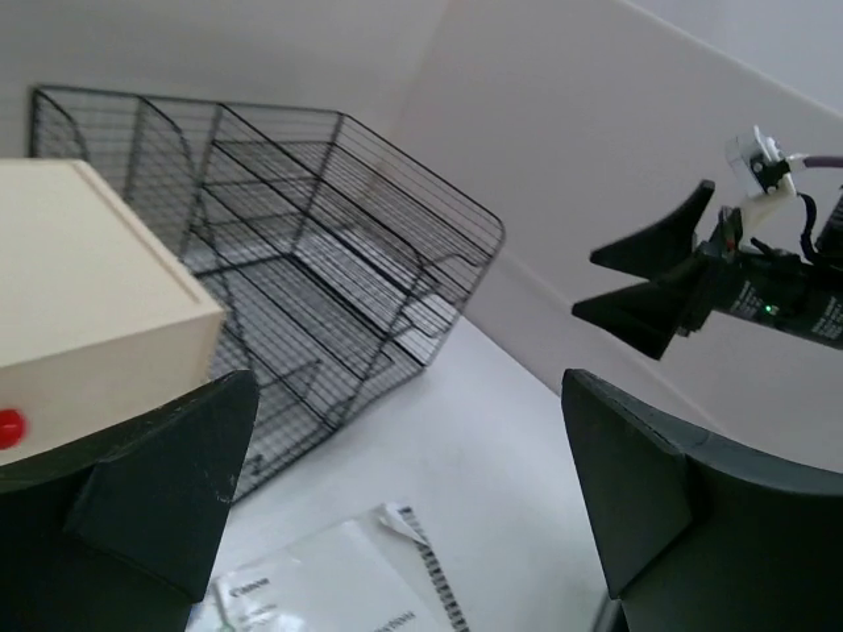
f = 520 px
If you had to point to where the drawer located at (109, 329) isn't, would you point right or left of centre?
right
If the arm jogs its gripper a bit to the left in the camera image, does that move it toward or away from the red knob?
toward
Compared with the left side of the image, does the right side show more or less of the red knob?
less
